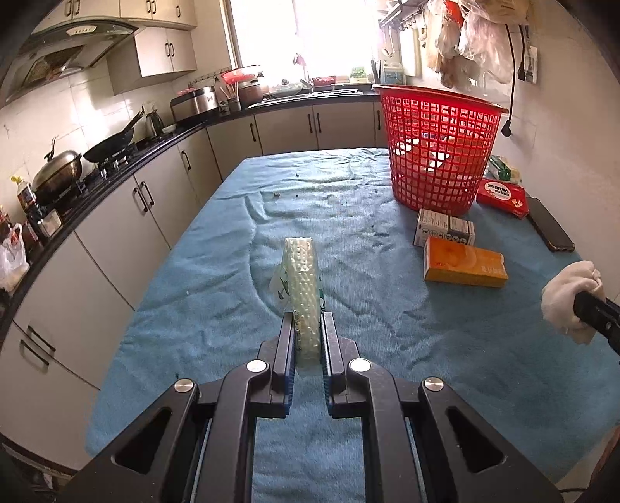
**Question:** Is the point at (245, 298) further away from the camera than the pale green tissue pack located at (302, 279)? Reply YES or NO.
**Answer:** YES

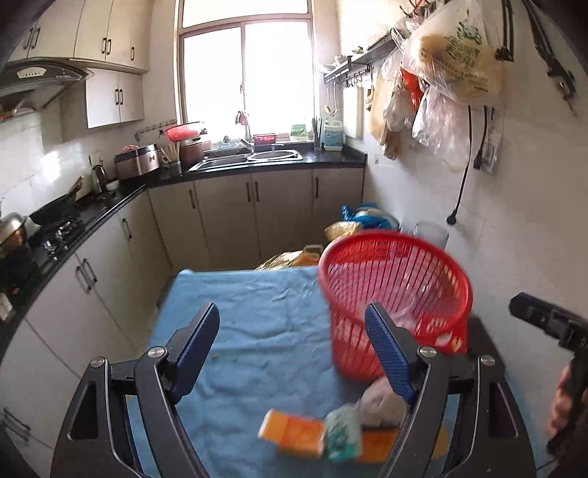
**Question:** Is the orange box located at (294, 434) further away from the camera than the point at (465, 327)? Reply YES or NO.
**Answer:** NO

